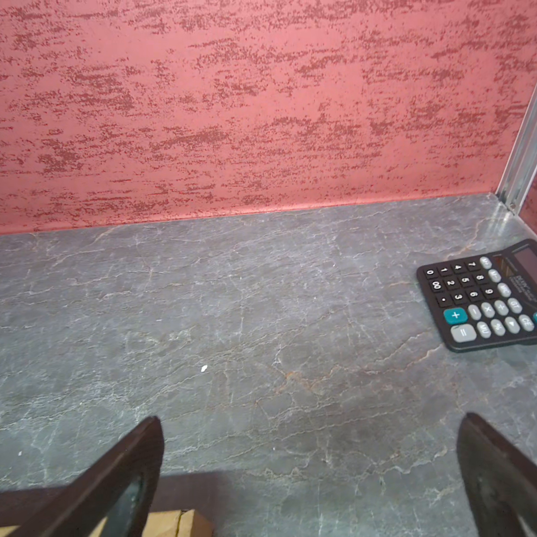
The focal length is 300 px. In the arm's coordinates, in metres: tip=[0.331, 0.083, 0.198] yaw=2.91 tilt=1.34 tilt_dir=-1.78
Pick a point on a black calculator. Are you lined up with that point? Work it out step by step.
Black calculator: at (506, 297)
Where the gripper would land, going straight down: below the picture
Offset right in the picture ~ 0.211 m
Offset up in the picture ~ 0.190 m
Picture right, in the arm's axes = (cos(yaw), sin(yaw)) = (cos(2.91), sin(2.91)) = (-0.973, 0.230)
Picture up, in the arm's axes = (-sin(yaw), cos(yaw)) = (-0.230, -0.973)
Move = offset right * picture right + offset up * picture up = 0.211 * (-0.973, 0.230) + 0.190 * (-0.230, -0.973) = (-0.249, -0.136) m
Goal = tip + move = (0.331, 0.083) + (-0.249, -0.136) = (0.082, -0.053) m
Length of the move = sqrt((-0.249)**2 + (-0.136)**2) = 0.284 m
Lined up (within 0.02 m)? 0.284 >= 0.02, so no
